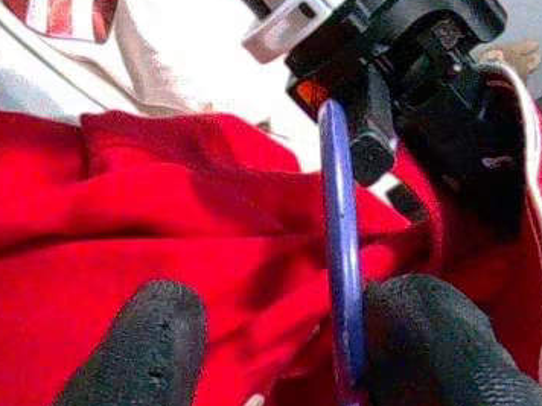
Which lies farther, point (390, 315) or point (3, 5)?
point (3, 5)

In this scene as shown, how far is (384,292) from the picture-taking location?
9.3 cm

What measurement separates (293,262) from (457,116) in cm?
6.7

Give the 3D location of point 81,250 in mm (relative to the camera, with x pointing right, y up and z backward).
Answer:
(-58, -15, -185)

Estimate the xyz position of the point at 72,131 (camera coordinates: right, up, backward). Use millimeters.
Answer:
(-76, 27, -234)

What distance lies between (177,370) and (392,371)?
29mm

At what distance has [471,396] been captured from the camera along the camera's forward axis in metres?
0.07

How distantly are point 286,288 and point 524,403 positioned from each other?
0.436 feet

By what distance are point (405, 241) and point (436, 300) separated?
11.6 centimetres

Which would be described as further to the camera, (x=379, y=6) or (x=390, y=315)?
(x=379, y=6)

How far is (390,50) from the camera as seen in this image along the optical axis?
0.19m

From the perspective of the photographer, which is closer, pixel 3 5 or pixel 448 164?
pixel 448 164

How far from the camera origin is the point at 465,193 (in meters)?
0.21

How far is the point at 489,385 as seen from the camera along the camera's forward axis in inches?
2.60

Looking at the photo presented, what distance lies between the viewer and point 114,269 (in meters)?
0.18

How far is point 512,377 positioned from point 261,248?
130 millimetres

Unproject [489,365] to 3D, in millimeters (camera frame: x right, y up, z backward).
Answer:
(24, -18, -69)

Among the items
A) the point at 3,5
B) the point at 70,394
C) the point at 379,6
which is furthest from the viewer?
the point at 3,5

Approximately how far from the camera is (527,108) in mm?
185

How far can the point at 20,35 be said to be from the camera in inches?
13.54

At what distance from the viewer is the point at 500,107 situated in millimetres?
192

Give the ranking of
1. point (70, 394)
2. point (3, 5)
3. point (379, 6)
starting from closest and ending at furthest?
1. point (70, 394)
2. point (379, 6)
3. point (3, 5)

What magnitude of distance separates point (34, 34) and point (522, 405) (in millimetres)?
347
